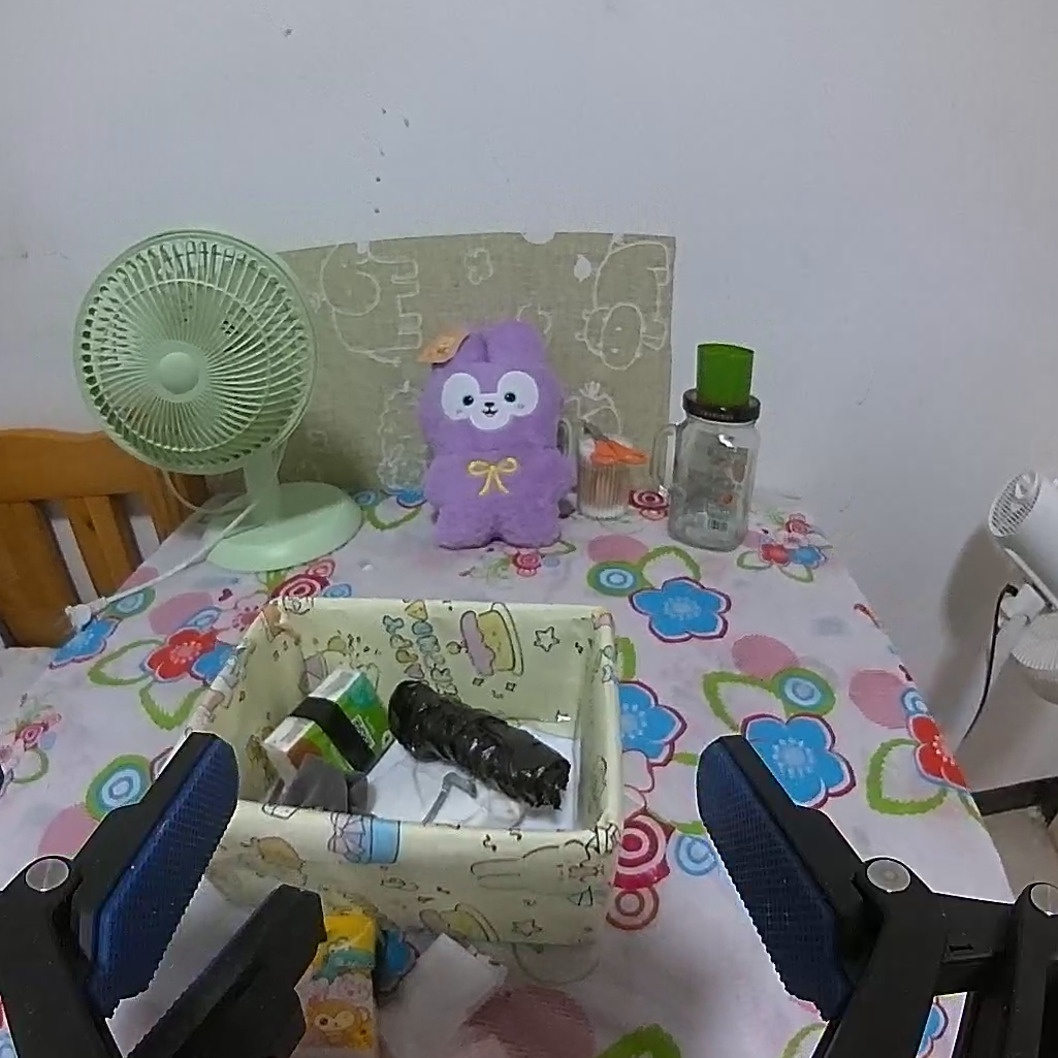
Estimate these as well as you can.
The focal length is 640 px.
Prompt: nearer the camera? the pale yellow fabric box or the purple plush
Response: The pale yellow fabric box is nearer the lens.

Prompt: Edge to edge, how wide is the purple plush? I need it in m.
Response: It's about 0.12m across.

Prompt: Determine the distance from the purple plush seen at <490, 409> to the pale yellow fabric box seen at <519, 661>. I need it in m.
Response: Just about 0.30m.

